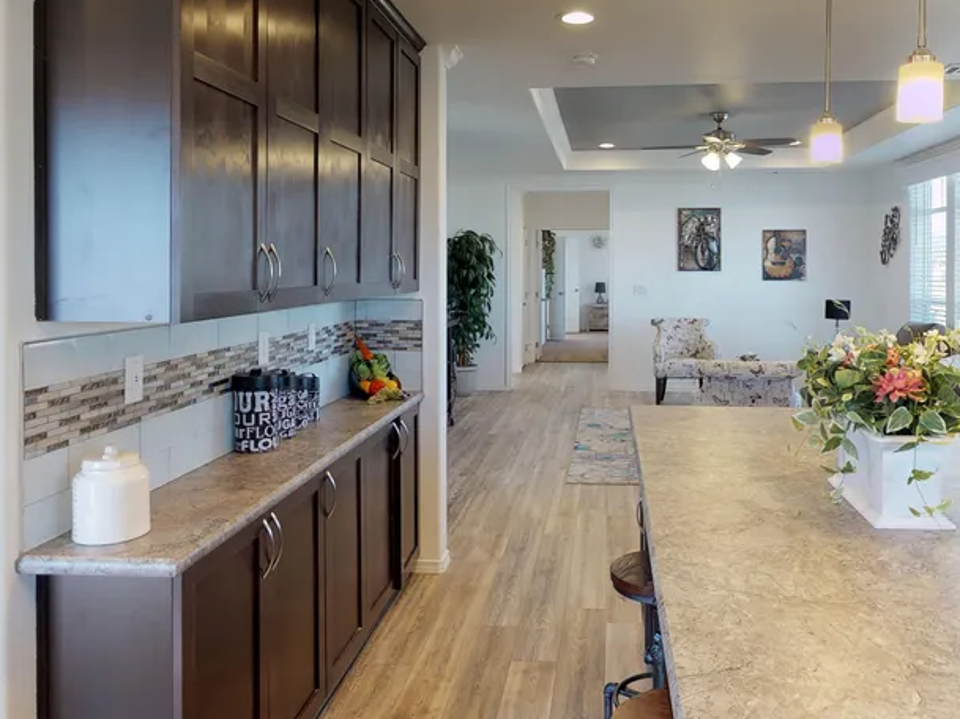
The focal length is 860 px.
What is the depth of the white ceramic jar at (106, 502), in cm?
181.6
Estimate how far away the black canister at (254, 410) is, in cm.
273.2
